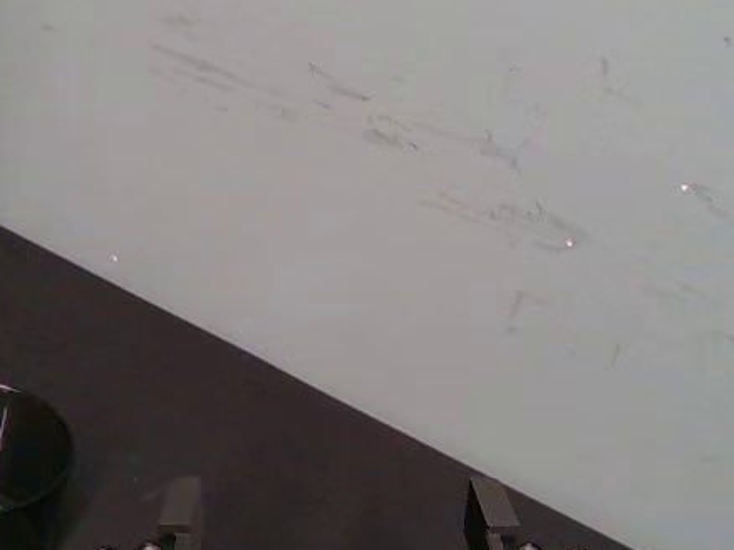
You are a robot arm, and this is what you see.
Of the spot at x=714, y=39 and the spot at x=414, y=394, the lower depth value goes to the spot at x=714, y=39.
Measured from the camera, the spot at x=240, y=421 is 37 cm away.
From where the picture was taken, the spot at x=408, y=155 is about 38 cm away.
